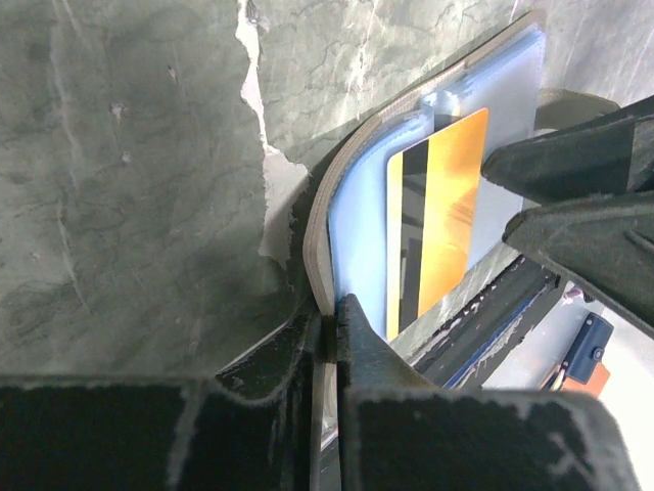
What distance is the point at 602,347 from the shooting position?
66.5 cm

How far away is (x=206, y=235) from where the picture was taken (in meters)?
0.114

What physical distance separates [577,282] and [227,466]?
143 mm

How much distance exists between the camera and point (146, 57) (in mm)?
87

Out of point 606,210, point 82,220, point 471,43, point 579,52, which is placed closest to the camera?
point 82,220

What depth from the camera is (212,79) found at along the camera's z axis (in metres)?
0.097

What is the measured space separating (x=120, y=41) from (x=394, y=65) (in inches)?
3.18

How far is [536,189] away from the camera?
173 millimetres

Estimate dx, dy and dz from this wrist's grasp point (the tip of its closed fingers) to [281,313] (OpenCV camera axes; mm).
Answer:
(-17, 4, -3)

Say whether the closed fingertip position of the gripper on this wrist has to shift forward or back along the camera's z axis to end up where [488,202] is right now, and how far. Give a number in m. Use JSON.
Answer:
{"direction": "forward", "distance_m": 0.050}

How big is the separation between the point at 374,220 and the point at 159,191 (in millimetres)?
71

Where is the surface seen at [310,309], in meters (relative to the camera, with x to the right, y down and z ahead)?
(-0.005, 0.018, 0.126)

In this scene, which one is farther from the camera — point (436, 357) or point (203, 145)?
point (436, 357)

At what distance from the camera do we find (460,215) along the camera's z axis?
18.4 cm

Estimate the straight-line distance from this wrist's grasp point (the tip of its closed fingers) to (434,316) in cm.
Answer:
10.6

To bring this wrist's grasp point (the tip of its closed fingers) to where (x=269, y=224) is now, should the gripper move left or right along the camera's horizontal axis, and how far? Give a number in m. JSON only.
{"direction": "left", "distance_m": 0.019}

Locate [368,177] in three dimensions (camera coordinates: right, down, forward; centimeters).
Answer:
(1.3, -2.1, 13.7)

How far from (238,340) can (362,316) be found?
4.3cm

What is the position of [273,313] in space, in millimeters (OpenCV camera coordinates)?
(-17, 22, 143)

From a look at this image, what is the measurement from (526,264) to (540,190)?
159 millimetres

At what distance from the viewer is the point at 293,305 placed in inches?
5.86

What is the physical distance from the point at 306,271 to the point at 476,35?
105mm

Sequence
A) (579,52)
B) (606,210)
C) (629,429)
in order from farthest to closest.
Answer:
(629,429), (579,52), (606,210)

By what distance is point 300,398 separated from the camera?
0.075m

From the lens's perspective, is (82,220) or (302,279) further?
(302,279)

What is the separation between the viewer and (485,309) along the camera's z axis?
293 millimetres
